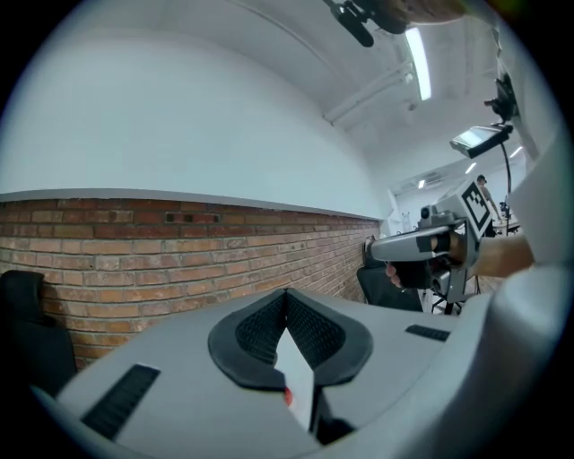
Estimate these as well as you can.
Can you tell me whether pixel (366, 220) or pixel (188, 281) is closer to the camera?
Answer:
pixel (188, 281)
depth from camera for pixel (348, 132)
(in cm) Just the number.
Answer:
214.3
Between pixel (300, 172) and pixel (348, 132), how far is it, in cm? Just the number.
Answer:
227.6
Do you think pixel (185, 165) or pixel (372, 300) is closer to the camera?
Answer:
pixel (185, 165)
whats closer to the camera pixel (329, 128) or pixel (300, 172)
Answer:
pixel (300, 172)
